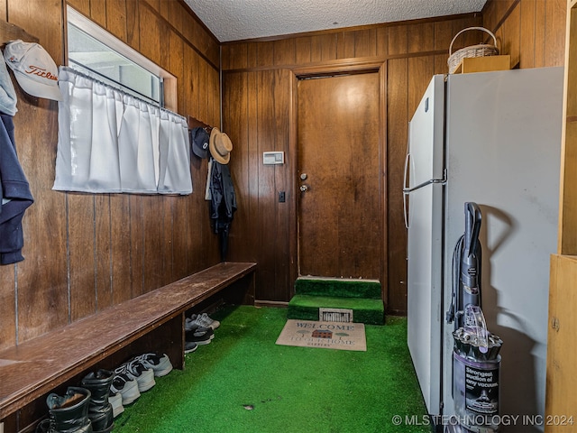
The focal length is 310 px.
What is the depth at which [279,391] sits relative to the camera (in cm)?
180

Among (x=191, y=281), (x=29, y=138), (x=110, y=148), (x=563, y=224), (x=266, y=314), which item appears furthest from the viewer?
(x=266, y=314)

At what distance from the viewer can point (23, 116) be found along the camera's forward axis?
141 cm

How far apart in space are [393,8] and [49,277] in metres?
3.15

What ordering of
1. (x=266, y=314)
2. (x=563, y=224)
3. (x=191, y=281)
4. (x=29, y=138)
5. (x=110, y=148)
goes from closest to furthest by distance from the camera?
(x=563, y=224)
(x=29, y=138)
(x=110, y=148)
(x=191, y=281)
(x=266, y=314)

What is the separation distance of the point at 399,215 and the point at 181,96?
2214 mm

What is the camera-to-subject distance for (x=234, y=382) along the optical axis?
1.88 metres

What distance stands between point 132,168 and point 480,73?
1952 millimetres

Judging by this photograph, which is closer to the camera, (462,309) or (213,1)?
(462,309)

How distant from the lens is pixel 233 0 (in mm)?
2559

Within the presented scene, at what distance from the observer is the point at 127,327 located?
1.61 m

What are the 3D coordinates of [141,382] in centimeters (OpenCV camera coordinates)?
(-83, 94, 178)

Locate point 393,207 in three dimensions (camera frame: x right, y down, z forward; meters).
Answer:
(1.00, -0.08, 2.99)

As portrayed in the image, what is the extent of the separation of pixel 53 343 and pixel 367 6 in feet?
10.4

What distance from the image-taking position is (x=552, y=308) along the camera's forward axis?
1.17m

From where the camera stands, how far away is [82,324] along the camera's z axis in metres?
1.64

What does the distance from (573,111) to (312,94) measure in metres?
2.41

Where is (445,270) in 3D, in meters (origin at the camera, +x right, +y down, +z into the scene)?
(0.70, 0.24, 1.40)

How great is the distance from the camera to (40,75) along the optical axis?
1.40 meters

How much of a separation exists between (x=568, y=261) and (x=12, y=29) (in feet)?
7.70

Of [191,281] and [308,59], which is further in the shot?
[308,59]

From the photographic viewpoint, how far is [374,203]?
10.2ft

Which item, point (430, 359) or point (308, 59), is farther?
point (308, 59)
